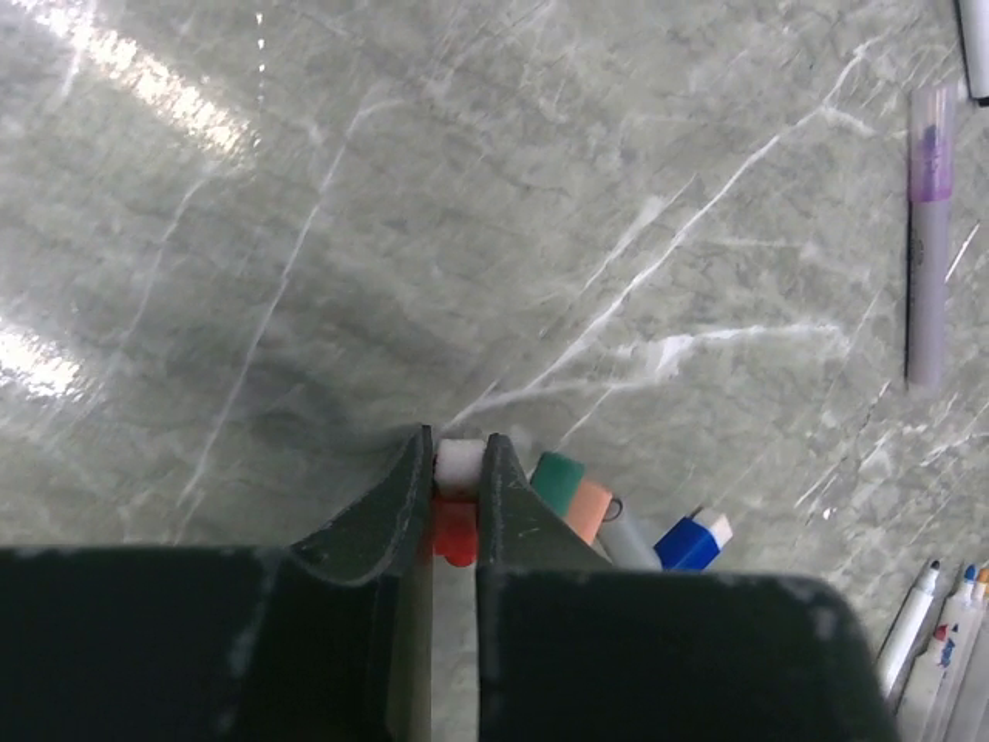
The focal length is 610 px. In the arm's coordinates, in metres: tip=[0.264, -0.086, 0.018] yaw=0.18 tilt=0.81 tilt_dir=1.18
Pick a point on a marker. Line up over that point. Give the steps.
Marker: pixel (932, 104)
Going straight down, the gripper lands at: (452, 436)
Offset right in the picture: about 0.181 m
Offset up in the picture: about 0.098 m
Picture right, in the arm's axes = (cos(yaw), sin(yaw)) = (cos(0.18), sin(0.18)) = (0.984, 0.179)
Picture up, in the arm's axes = (-sin(yaw), cos(yaw)) = (-0.179, 0.984)
Move = offset right * picture right + offset up * picture up = 0.181 * (0.984, 0.179) + 0.098 * (-0.179, 0.984) = (0.161, 0.129) m
Goal = tip + move = (0.264, -0.086) + (0.161, 0.129) = (0.425, 0.043) m
Distance to move = sqrt(0.161^2 + 0.129^2) = 0.206 m
Lined up to begin with (within 0.02 m)? 0.206 >= 0.02, so no
